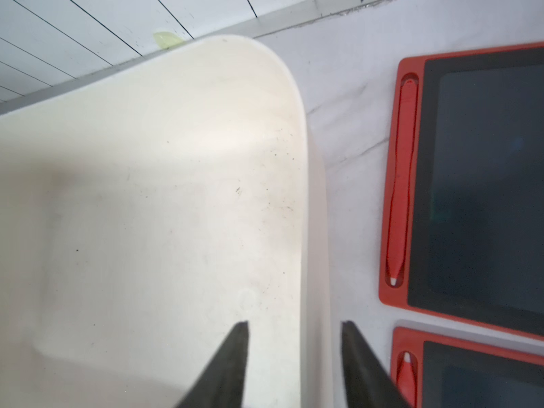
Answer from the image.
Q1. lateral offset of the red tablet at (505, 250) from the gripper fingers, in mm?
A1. Roughly 107 mm right for the red tablet at (505, 250).

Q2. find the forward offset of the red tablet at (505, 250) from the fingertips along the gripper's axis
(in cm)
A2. Close to 3.3 cm.

